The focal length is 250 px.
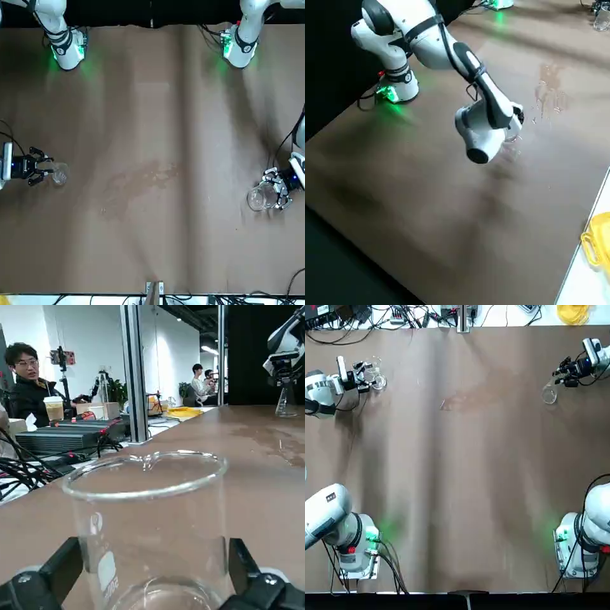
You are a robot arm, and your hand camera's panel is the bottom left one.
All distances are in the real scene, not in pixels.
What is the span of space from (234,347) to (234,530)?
63.20 inches

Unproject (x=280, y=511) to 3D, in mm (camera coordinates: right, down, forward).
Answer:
(166, 71, 309)

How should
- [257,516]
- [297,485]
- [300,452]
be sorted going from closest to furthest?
1. [257,516]
2. [297,485]
3. [300,452]

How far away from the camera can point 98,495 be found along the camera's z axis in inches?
5.05

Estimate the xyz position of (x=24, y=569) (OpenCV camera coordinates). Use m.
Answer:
(-0.124, 0.110, 0.247)

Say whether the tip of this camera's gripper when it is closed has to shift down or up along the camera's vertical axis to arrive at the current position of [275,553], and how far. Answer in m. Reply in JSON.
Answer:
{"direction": "down", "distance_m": 0.043}

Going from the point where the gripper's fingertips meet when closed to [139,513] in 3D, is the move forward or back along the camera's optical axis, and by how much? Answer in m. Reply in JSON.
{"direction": "back", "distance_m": 0.026}

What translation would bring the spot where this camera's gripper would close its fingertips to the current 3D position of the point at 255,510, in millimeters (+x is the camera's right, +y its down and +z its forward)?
(134, 18, 162)

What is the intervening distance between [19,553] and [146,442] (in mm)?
495

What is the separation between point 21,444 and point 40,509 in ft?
1.40

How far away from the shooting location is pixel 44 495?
1.396 feet

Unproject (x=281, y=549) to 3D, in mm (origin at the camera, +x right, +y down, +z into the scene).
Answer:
(131, 93, 239)

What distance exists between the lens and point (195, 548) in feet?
0.48

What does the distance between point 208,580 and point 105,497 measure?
0.09 meters

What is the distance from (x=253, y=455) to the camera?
0.55 meters

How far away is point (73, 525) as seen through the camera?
321mm

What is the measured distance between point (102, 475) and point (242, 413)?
1.20m

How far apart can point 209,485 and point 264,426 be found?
820 mm

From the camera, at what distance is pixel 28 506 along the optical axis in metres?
0.39

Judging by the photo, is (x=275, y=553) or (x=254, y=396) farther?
(x=254, y=396)

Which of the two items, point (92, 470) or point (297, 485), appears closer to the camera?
point (92, 470)

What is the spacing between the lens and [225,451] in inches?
23.48

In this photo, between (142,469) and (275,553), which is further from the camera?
(275,553)

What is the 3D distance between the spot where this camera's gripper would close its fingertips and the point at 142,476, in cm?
5.8

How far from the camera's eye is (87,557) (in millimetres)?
142

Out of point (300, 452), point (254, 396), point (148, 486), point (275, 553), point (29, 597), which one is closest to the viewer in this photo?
point (29, 597)

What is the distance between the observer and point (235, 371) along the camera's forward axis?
5.356 feet
